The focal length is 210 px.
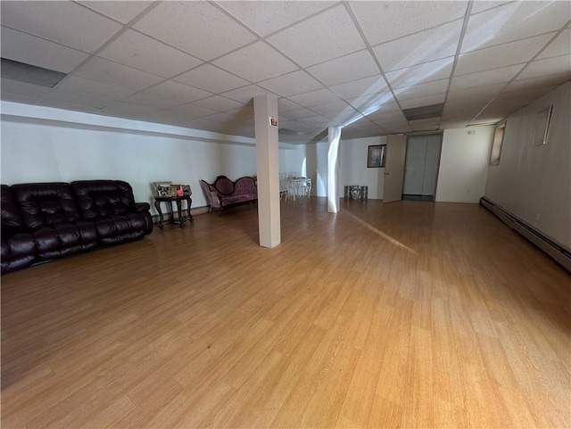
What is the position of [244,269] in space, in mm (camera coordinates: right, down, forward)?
(-524, 714, 2760)

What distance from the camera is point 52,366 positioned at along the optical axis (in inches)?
56.7

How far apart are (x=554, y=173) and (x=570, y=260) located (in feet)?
4.54

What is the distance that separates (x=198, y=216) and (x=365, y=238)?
174 inches

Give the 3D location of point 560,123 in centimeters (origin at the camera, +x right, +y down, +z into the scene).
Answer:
(389, -128, 302)

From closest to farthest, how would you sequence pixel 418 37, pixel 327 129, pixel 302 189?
1. pixel 418 37
2. pixel 327 129
3. pixel 302 189

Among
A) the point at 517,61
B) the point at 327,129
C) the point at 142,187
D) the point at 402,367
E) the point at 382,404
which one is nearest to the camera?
the point at 382,404

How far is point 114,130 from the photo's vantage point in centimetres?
443

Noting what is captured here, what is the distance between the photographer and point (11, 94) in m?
2.76

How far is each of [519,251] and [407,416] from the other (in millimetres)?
3434

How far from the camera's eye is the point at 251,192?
7.23 metres

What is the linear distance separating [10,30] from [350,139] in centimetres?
816

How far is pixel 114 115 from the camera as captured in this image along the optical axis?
3.97 metres

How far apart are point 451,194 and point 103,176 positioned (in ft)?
31.6

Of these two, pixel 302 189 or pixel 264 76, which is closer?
pixel 264 76

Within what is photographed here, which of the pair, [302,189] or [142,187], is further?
[302,189]

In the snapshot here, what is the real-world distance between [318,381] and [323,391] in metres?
0.06

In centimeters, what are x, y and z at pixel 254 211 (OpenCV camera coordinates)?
(-94, -8, 650)

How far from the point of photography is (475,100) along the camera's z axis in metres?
3.72

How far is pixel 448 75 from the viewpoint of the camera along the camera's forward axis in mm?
2623

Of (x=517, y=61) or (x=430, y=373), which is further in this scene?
(x=517, y=61)

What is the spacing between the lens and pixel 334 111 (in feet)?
13.5

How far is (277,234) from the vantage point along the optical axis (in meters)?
3.60
